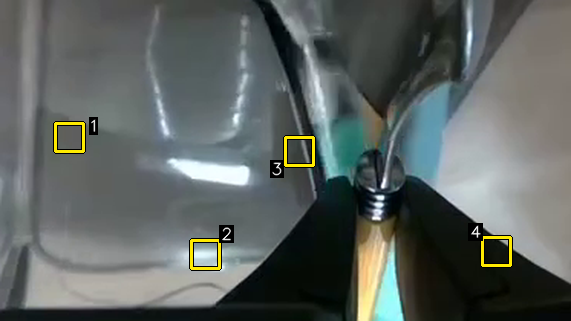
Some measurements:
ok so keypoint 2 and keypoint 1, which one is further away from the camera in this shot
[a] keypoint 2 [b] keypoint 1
a
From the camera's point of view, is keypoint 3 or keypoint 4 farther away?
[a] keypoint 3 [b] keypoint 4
a
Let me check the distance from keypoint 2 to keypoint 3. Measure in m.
0.06 m.
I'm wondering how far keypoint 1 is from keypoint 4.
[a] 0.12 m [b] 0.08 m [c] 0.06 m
a
